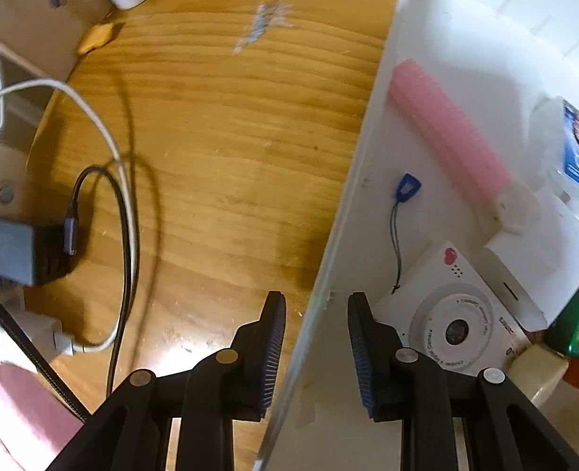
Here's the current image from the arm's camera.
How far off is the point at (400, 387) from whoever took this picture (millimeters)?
Close to 67 mm.
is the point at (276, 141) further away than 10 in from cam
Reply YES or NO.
NO
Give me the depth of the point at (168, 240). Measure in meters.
Maybe 0.156 m.
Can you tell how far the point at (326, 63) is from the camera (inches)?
Roughly 5.9 in from the viewpoint.
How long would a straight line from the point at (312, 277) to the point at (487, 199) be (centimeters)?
About 9.8 cm, straight-line.
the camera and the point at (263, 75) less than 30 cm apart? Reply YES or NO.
YES
